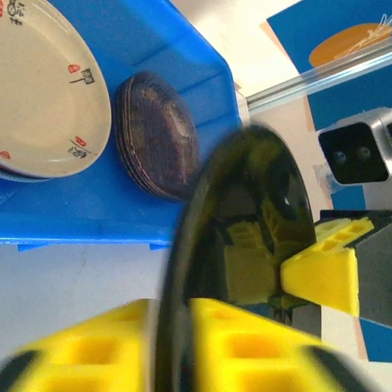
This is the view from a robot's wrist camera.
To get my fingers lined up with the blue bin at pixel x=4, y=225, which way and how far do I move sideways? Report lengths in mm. Left by 70 millimetres.
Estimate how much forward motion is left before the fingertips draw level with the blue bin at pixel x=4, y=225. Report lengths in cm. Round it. 4 centimetres.
